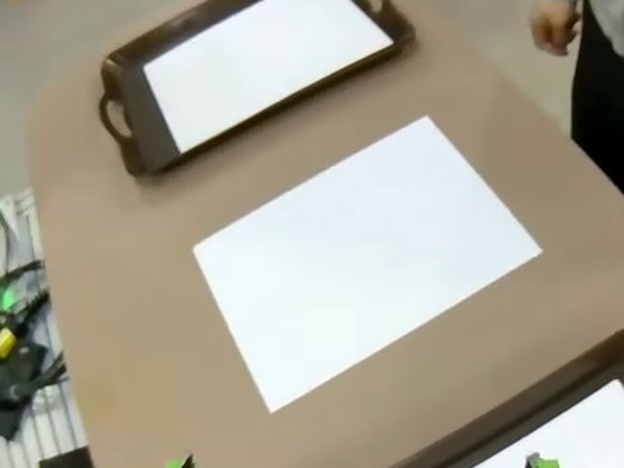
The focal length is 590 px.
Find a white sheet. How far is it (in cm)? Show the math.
Pixel: (376, 246)
Edge pixels: (231, 331), (484, 182)
Size in pixels = √((484 - 231)² + (331 - 182)²) = 294 px
Actual size ≈ 25.9 cm
Distance from the camera = focal length · actual size / size in pixels = 590 · 25.9 / 294 = 52.0 cm
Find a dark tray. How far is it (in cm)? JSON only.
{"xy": [147, 144], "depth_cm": 61.9}
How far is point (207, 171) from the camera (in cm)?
59.0
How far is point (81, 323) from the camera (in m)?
0.55
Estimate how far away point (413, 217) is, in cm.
50.9
